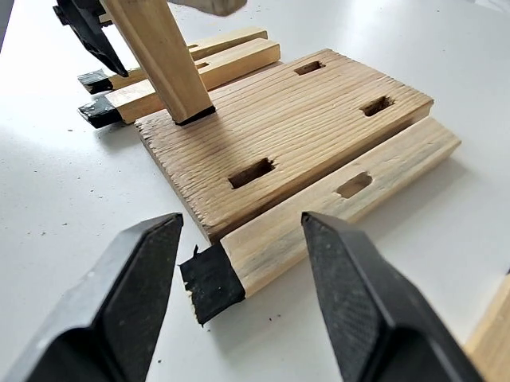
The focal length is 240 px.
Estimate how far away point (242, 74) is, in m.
0.275
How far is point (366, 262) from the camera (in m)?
0.063
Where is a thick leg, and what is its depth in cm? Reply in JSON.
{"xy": [146, 23], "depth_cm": 15.5}
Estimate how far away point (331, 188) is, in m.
0.156
